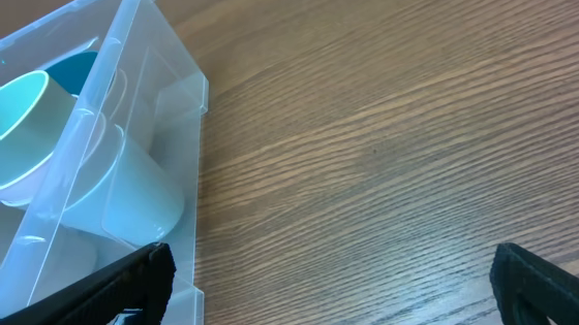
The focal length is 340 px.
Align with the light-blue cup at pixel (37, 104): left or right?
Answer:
Left.
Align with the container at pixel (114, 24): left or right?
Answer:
Left.
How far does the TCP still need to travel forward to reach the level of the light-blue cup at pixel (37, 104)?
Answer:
10.1 centimeters.
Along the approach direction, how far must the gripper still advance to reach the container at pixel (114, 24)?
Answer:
19.9 centimeters.
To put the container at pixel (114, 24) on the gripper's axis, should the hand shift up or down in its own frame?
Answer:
Up.
